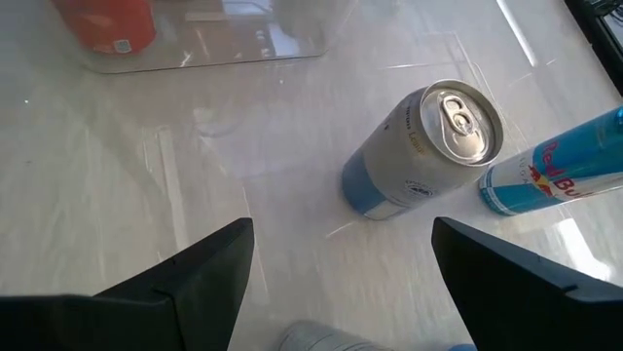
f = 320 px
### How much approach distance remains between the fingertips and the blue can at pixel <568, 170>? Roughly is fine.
12 cm along the approach axis.

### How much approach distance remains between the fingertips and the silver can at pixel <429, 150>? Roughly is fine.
7 cm along the approach axis.

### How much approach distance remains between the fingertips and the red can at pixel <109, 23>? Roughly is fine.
16 cm along the approach axis.

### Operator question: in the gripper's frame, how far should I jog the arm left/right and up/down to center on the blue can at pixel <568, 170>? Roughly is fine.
Shift 17 cm to the right and 2 cm down.

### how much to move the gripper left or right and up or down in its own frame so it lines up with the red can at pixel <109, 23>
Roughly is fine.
The alignment correction needed for the red can at pixel <109, 23> in gripper coordinates is 16 cm to the left and 8 cm up.

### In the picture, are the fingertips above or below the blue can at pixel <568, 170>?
The fingertips appear below the blue can at pixel <568, 170> in the picture.

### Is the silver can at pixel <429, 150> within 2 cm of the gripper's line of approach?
Nope.

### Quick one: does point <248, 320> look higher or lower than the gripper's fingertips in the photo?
Point <248, 320> is lower in the photo.

